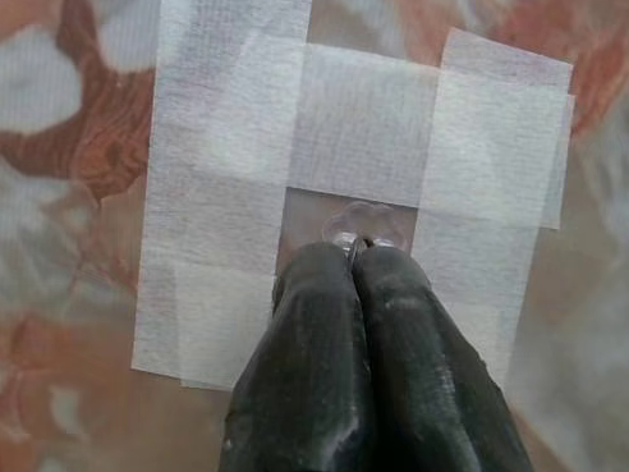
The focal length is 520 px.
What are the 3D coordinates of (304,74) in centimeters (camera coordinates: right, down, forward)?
(-0.2, -3.8, 12.2)

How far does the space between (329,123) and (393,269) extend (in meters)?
0.045

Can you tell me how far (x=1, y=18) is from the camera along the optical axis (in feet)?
0.376

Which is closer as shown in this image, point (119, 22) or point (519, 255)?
point (119, 22)

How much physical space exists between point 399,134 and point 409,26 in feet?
0.083

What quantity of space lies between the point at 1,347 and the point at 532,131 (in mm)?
145

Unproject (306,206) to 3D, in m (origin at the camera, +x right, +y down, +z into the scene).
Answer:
(-0.002, -0.007, 0.129)

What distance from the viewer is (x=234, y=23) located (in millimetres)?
118

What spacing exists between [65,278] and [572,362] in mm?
138

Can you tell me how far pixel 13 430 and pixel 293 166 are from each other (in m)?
0.101

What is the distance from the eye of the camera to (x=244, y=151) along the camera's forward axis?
0.124m

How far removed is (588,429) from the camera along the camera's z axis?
0.151 metres

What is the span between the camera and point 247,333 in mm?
134

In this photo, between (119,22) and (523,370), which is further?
(523,370)

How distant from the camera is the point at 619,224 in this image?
13.8cm

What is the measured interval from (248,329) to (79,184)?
55mm

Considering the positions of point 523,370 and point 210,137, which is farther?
point 523,370

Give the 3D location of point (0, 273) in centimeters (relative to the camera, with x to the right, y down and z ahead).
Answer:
(-7.7, 0.9, 12.6)

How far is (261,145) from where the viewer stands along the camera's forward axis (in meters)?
0.124

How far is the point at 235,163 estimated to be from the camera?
0.125 meters

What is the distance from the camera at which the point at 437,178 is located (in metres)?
0.130
